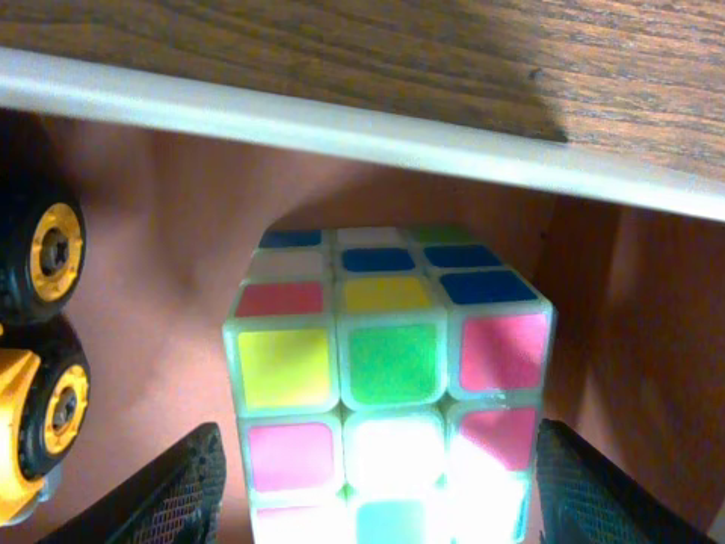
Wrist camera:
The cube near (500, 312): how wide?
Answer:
2 cm
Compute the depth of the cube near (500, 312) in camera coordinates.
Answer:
9 cm
